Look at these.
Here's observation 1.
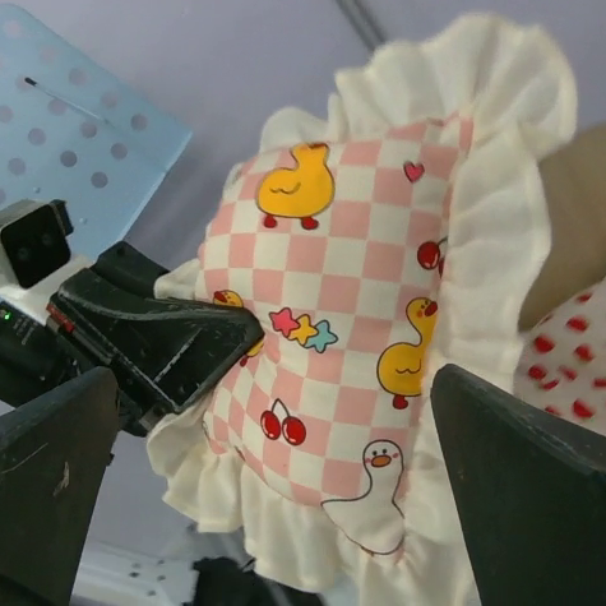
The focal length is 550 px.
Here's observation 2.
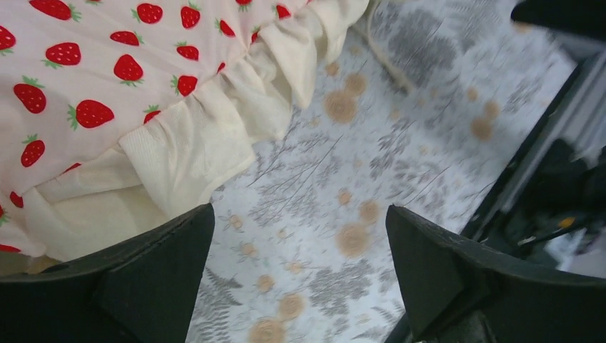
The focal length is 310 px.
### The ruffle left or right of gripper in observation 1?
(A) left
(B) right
(B) right

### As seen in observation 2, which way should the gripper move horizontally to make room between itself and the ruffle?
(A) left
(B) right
(B) right

